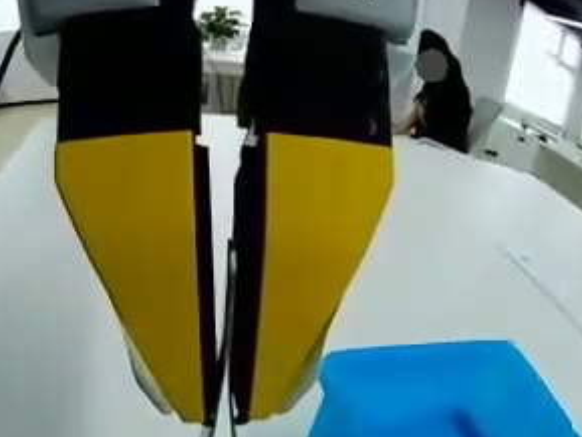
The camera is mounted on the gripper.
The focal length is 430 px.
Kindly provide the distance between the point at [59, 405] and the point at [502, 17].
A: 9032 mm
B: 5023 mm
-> B
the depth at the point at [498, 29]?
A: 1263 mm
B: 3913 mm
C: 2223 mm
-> B
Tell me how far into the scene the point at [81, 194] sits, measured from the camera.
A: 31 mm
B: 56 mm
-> B
